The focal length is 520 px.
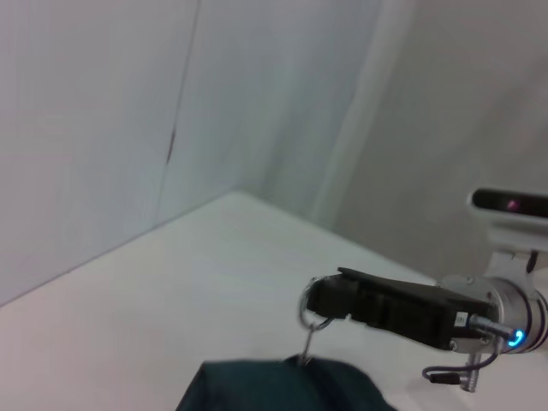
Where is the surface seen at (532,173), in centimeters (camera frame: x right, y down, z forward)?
(69.0, -9.1, 138.1)

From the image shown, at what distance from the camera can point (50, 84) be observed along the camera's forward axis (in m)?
0.427

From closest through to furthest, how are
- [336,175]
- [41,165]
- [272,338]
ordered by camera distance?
1. [41,165]
2. [272,338]
3. [336,175]

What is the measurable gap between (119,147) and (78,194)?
64mm

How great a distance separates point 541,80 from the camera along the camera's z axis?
51.83 inches

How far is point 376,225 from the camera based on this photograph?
1.553 metres

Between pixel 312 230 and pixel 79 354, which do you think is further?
pixel 312 230

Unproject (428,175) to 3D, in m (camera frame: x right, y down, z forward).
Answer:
(0.445, -0.090, 1.461)

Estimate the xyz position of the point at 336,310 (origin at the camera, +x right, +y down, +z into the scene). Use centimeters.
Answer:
(4.8, 7.2, 36.9)

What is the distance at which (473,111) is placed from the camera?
1380 millimetres

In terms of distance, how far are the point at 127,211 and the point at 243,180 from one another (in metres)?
0.294

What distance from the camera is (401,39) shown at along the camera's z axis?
1346 mm

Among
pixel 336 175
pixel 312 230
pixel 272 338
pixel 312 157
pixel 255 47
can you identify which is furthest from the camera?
pixel 336 175

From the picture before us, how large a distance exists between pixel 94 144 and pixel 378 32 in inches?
32.22

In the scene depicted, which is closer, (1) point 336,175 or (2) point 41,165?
(2) point 41,165

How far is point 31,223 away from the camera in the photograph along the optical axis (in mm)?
485

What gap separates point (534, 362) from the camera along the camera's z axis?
659mm

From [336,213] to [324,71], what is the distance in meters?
0.675

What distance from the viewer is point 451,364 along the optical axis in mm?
614

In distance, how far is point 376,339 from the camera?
61.3 cm

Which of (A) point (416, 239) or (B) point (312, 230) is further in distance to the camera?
(A) point (416, 239)

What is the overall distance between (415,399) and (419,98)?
102.9 centimetres

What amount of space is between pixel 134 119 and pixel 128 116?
0.010 m
